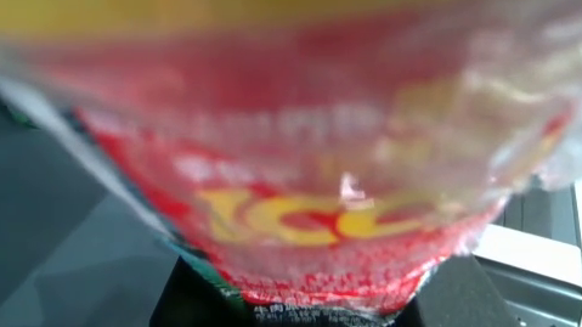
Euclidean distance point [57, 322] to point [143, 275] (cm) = 4.8
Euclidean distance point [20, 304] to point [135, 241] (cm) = 6.6
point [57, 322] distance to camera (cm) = 20.2
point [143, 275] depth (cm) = 22.9
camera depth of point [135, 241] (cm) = 24.2
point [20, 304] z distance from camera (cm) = 20.4
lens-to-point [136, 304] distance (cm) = 21.7
